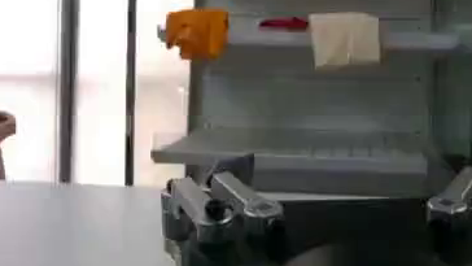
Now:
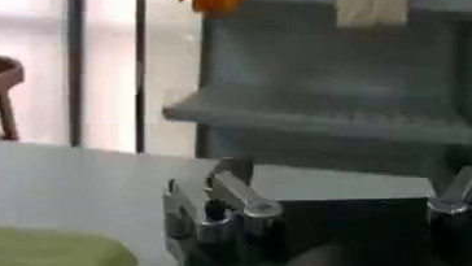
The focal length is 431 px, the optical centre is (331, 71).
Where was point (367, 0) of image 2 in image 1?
[342, 42]
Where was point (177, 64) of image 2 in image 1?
[166, 111]
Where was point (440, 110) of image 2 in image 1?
[418, 144]
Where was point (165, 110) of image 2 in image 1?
[153, 154]
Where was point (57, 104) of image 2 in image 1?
[48, 155]
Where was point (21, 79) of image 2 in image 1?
[13, 131]
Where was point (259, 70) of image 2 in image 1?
[246, 113]
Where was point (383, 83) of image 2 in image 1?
[364, 121]
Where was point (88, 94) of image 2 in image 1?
[79, 144]
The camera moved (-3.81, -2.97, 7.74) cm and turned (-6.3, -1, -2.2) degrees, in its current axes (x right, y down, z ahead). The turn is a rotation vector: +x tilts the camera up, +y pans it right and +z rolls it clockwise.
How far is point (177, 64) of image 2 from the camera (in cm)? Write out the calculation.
Same point in image 1: (166, 111)
Lens distortion: small
Without the rotation = (166, 111) rotated by (6.3, 1, 2.2) degrees = (175, 57)
Parallax in y = 57 − 64 = -7 px, too small to triangulate
Estimated depth ≈ 182.2 cm
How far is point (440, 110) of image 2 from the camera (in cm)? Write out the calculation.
Same point in image 1: (418, 144)
Lens distortion: small
Without the rotation = (418, 144) rotated by (6.3, 1, 2.2) degrees = (423, 100)
Parallax in x = 423 − 440 = -17 px
Pixels from centre = 423 − 331 = 92 px
Depth = (focal length × move right − pixels from centre × move ahead) / parallax = (431 × (-3.81) − 92 × 7.74) / (-17) = (-1642.11 − 712.08) / (-17) = -2354.19 / (-17) = 138.5 cm
